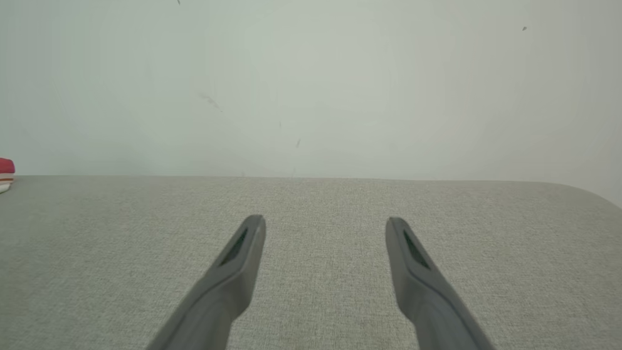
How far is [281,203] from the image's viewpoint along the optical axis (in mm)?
371

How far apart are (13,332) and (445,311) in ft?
1.00

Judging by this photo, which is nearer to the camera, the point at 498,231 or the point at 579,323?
the point at 579,323

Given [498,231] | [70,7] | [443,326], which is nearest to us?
[443,326]

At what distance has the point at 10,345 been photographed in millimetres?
211

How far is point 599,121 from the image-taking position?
1.745 feet

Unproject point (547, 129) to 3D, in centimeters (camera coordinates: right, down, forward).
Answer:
(43.6, -8.5, 55.0)

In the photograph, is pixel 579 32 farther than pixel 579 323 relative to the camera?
Yes

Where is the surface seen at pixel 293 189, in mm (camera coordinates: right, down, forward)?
(-24, 19, 409)

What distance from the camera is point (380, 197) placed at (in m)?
0.38

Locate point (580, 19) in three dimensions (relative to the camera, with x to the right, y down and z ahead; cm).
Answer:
(43.5, -25.3, 48.4)

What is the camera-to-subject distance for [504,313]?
0.21 meters

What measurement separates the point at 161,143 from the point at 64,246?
0.37m

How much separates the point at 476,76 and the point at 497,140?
0.13m

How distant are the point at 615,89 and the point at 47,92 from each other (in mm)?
1069

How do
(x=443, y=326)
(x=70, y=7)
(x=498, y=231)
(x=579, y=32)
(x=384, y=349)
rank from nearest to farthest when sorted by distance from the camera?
1. (x=443, y=326)
2. (x=384, y=349)
3. (x=498, y=231)
4. (x=579, y=32)
5. (x=70, y=7)

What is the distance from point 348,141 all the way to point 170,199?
1.105 feet

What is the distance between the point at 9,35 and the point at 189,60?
362mm

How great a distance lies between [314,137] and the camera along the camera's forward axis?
61.3cm

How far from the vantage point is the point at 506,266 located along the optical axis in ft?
0.84

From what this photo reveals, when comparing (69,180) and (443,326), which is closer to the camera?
(443,326)

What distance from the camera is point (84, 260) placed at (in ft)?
0.96

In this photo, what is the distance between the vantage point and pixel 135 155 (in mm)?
678
